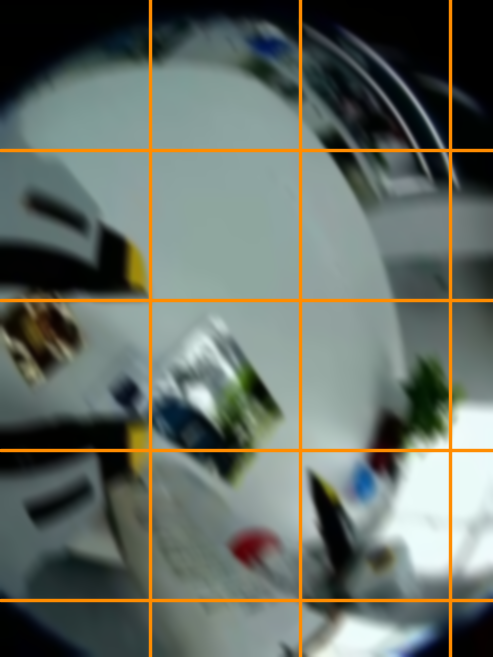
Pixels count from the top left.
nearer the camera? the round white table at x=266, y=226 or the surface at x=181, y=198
surface at x=181, y=198
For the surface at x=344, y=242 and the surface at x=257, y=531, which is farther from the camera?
surface at x=344, y=242
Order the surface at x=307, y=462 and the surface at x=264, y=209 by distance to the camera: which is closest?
surface at x=264, y=209
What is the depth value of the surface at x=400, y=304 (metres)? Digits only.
2.178
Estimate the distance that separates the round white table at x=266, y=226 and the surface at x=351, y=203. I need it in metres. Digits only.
0.587
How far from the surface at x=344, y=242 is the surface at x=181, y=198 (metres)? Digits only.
0.445
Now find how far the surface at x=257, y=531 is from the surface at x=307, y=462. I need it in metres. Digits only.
0.291
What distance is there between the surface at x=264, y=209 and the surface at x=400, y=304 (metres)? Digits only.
2.794
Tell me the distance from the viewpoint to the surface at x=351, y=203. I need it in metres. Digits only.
0.571
